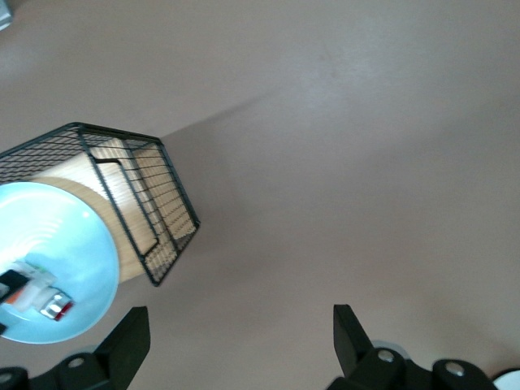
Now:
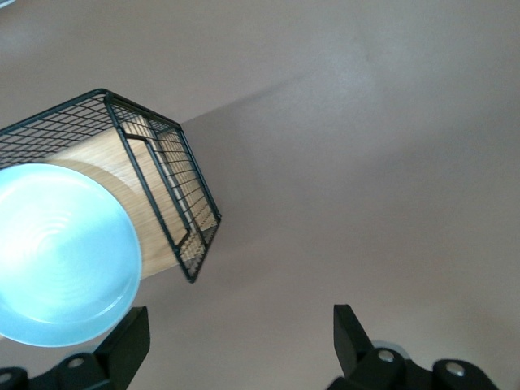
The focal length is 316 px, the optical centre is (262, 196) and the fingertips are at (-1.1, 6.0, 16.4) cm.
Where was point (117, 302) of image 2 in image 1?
[99, 303]
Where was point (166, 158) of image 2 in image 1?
[141, 175]
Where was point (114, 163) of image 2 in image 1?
[93, 180]
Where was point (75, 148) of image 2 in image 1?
[58, 167]
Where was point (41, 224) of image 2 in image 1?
[31, 234]
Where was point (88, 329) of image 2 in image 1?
[74, 327]
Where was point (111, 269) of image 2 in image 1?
[93, 273]
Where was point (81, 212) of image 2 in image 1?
[65, 223]
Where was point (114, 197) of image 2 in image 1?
[93, 210]
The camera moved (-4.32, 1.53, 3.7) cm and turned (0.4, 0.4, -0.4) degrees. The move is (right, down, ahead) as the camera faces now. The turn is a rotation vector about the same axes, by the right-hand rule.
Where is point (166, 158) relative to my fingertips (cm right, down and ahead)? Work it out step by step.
In image 1: (141, 175)
Lens distortion: small
Corrected for the turn = (141, 175) rotated by (-0.4, -0.4, 0.4) degrees = (139, 176)
Parallax in x = 139 - 166 = -27 px
Pixels from centre = 139 - 262 = -123 px
Depth = (focal length * move right - pixels from centre * move ahead) / parallax = (316 * (-4.32) - (-123) * 3.7) / (-27) = (-1365.12 - (-455.1)) / (-27) = -910.02 / (-27) = 33.7 cm
Right of the camera = (x - centre x) * depth / focal length = (166 - 262) * 33.7 / 316 = -10.2 cm
Down from the camera = (y - centre y) * depth / focal length = (158 - 196) * 33.7 / 316 = -4.1 cm
From the fingertips = (right, down, depth) - fingertips = (-10.2, -4.1, 33.7) - (-1.1, 6.0, 16.4) = (-9.1, -10.1, 17.3) cm
Would the fingertips close on that exact spot? no
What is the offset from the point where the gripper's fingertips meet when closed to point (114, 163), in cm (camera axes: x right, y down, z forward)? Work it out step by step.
In image 1: (93, 180)
Lens distortion: small
Corrected for the turn = (93, 180) rotated by (-0.4, -0.4, 0.4) degrees = (90, 181)
Parallax in x = 90 - 114 = -24 px
Pixels from centre = 90 - 262 = -172 px
Depth = (focal length * move right - pixels from centre * move ahead) / parallax = (316 * (-4.32) - (-172) * 3.7) / (-24) = (-1365.12 - (-636.4)) / (-24) = -728.72 / (-24) = 30.4 cm
Right of the camera ≈ -14.4 cm
Down from the camera ≈ -3.2 cm
From the fingertips = (right, down, depth) - fingertips = (-14.4, -3.2, 30.4) - (-1.1, 6.0, 16.4) = (-13.3, -9.2, 14.0) cm
Would the fingertips close on that exact spot? no
